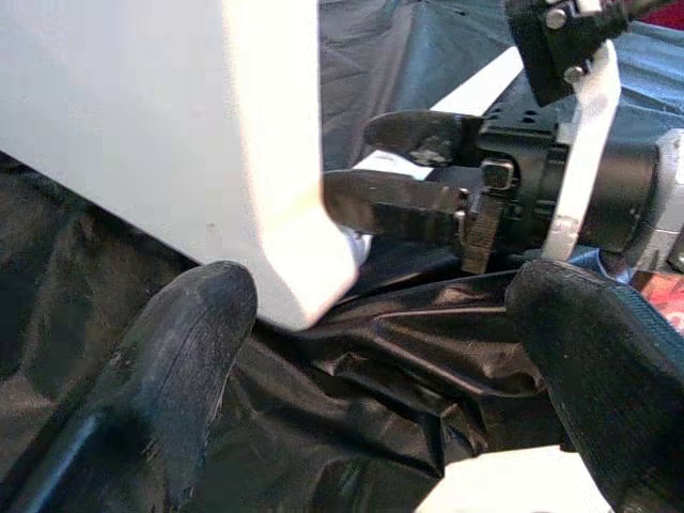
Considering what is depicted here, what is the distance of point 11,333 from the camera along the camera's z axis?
0.21 m

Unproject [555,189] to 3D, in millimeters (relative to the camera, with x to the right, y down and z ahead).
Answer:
(77, -24, 160)

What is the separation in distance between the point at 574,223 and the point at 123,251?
9.07 inches

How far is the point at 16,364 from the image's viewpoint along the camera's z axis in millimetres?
198

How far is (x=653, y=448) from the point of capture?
0.198ft

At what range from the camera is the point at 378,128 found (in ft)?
0.75

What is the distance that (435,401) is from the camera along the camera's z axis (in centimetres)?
19.8

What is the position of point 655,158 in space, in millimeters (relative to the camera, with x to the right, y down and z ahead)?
(107, -34, 150)

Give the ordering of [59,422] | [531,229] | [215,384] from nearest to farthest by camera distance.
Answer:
[59,422] < [215,384] < [531,229]

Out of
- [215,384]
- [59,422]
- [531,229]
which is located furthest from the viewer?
[531,229]

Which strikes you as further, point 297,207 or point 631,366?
point 297,207

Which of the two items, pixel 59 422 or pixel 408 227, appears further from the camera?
pixel 408 227

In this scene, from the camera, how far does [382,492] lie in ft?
0.57

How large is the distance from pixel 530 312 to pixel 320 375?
128 millimetres

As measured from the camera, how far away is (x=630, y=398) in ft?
0.21

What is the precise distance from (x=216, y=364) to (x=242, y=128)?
9.0cm

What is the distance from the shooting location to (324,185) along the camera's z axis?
0.19 m

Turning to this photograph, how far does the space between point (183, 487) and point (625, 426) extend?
6.9 cm

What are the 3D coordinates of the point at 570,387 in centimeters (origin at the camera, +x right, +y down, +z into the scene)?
(4.1, 2.4, 7.9)

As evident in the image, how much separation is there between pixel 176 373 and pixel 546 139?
0.15 m

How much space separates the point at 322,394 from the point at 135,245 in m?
0.14

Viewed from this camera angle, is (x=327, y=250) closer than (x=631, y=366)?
No

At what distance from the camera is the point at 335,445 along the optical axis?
18.4 centimetres
